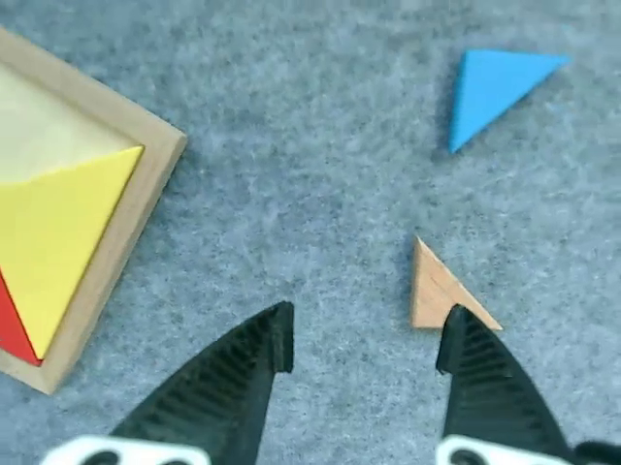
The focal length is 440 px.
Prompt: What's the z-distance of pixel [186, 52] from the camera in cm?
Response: about 16.1 cm

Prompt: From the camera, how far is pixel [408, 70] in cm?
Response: about 15.9 cm

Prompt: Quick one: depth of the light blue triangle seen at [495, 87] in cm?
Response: about 15.0 cm

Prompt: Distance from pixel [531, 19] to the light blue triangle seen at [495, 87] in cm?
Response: about 3.0 cm

